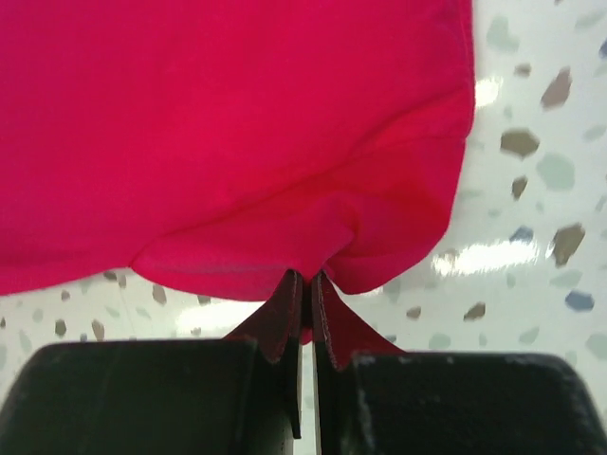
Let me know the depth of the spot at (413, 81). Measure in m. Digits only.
0.228

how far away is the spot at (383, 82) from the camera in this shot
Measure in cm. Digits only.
23.2

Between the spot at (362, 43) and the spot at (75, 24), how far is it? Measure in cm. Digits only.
20.4

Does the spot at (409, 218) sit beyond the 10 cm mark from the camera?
Yes

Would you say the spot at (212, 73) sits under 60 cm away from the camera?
Yes

